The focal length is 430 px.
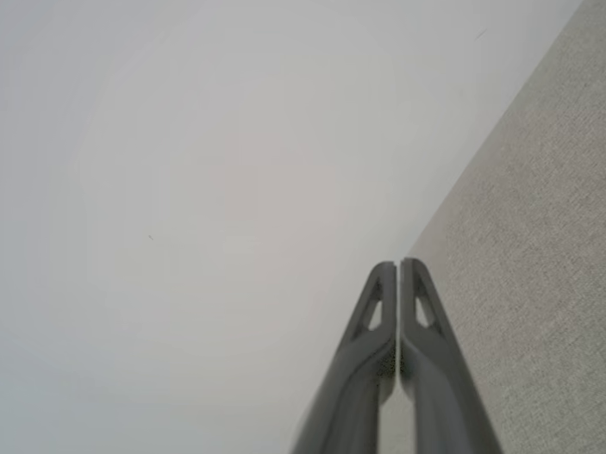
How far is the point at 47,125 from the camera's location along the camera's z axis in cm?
50.3

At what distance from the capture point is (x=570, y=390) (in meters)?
0.18

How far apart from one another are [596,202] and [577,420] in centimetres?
10.8

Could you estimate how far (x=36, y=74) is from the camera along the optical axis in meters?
0.48

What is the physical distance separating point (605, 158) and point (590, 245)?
0.168 ft

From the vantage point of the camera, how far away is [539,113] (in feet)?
0.96

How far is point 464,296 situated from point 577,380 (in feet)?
0.40

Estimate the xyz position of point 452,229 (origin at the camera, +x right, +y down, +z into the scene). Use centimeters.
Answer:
(13.2, 0.3, 36.5)

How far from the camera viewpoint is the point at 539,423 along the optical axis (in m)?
0.20

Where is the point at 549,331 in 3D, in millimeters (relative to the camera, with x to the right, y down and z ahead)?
(127, 55, 206)

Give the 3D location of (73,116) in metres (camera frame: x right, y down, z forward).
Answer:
(-0.240, -0.119, 0.498)

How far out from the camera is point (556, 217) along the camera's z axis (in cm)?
22.8

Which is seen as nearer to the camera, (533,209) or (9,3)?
(533,209)

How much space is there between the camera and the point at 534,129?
290 millimetres

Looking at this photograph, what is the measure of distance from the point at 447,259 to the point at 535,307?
12.8cm

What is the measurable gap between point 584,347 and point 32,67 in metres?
0.55

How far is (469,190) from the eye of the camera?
0.36 metres

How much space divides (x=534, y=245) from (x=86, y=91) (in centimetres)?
46.5

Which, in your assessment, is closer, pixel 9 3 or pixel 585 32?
pixel 585 32

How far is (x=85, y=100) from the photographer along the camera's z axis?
491 millimetres
